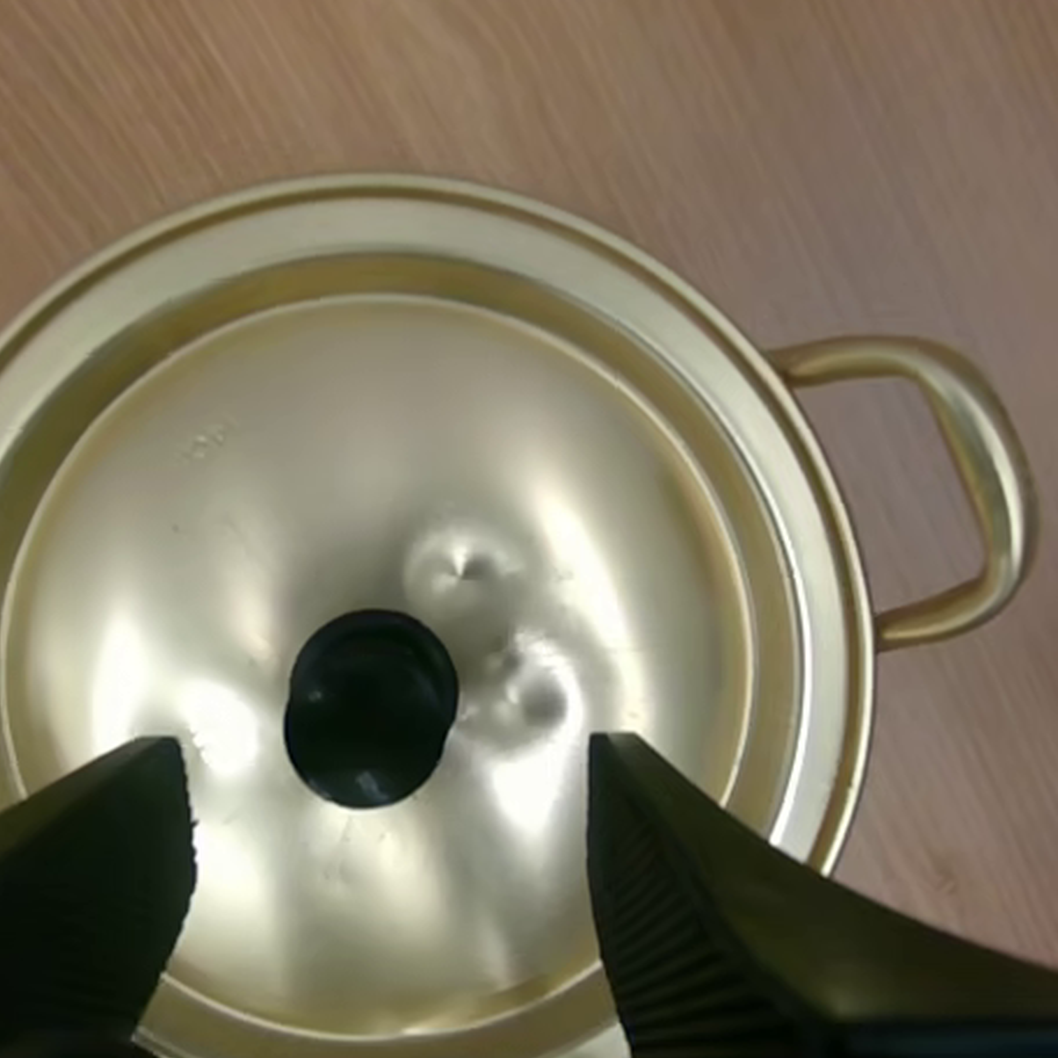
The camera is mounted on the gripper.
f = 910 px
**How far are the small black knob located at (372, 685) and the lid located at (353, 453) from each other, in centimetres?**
I get 4.1 centimetres.

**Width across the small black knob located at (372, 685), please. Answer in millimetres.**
25 millimetres wide.

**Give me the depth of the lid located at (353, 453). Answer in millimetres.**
Roughly 153 millimetres.

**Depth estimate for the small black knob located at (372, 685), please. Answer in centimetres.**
Around 13.5 centimetres.

